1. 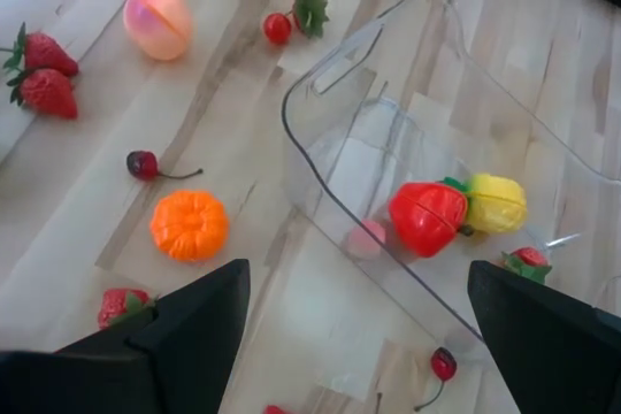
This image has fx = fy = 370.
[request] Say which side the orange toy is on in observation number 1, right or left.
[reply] left
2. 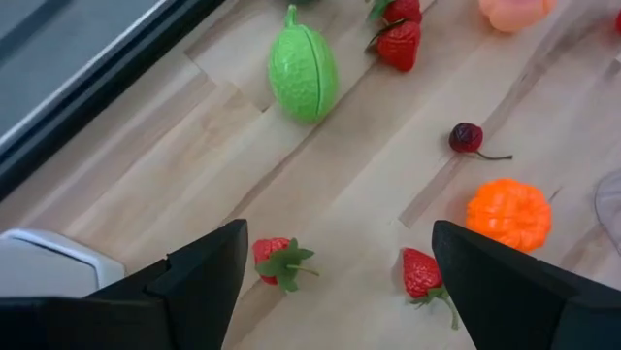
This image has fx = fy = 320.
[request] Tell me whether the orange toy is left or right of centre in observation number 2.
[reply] right
